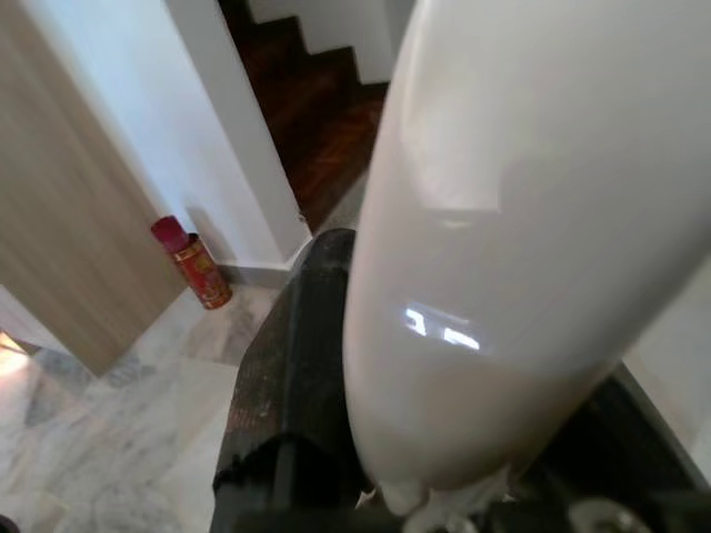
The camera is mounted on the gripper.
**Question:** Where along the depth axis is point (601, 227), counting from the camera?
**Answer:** 5.9 cm

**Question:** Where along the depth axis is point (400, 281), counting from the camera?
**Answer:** 7.4 cm

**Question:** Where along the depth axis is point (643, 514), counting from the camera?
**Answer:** 7.6 cm

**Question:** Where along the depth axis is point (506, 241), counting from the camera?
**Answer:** 6.4 cm

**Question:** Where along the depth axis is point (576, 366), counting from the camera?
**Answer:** 7.0 cm

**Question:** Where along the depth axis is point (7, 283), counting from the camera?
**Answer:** 104.3 cm

